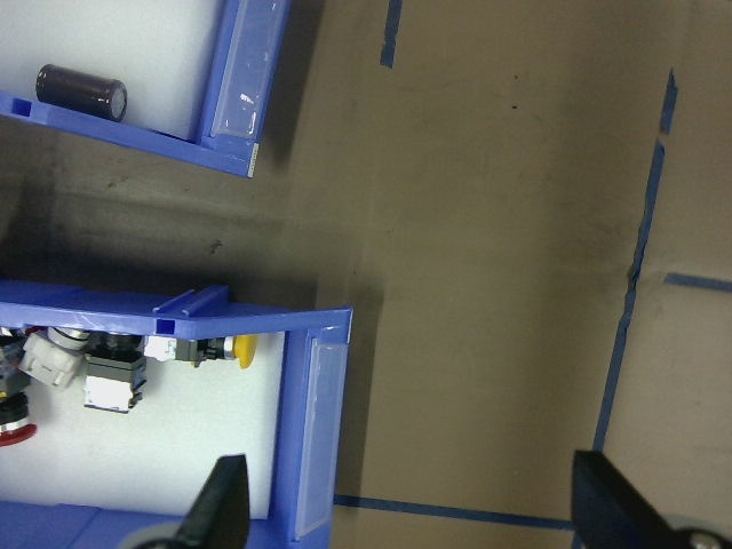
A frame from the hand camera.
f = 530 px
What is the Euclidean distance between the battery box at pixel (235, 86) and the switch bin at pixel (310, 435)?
9.7 inches

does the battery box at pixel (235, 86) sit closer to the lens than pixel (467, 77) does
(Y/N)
Y

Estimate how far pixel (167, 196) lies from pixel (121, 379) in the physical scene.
5.8 inches

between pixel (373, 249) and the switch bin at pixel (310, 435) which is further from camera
pixel (373, 249)

